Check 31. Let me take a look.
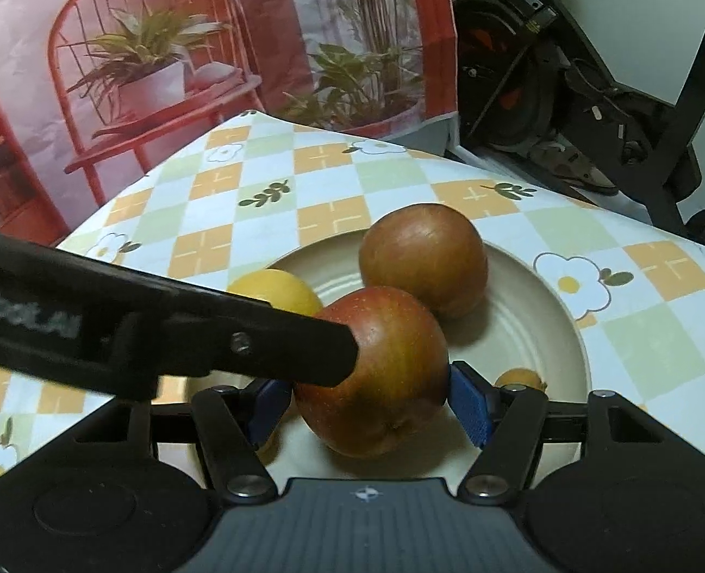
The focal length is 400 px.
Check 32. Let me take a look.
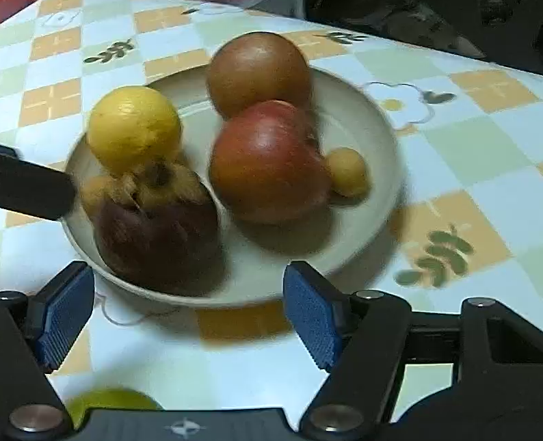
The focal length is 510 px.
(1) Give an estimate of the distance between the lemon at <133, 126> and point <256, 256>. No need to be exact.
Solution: Approximately 95 mm.
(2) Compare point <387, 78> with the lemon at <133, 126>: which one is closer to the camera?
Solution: The lemon at <133, 126>.
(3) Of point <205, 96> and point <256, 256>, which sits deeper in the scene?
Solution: Point <205, 96>.
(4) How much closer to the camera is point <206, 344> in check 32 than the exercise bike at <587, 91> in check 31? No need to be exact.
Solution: 287 mm.
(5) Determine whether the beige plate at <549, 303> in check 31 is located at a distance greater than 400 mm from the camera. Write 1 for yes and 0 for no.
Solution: 0
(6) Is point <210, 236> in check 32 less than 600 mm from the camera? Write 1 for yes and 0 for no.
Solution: 1
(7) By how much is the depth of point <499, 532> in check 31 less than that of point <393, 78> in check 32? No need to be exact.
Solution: 314 mm.
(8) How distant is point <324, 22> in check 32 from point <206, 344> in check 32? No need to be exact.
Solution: Approximately 1204 mm.
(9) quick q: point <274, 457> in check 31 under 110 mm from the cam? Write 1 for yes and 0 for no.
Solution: 0
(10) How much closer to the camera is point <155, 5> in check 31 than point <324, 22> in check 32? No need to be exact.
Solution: 722 mm.
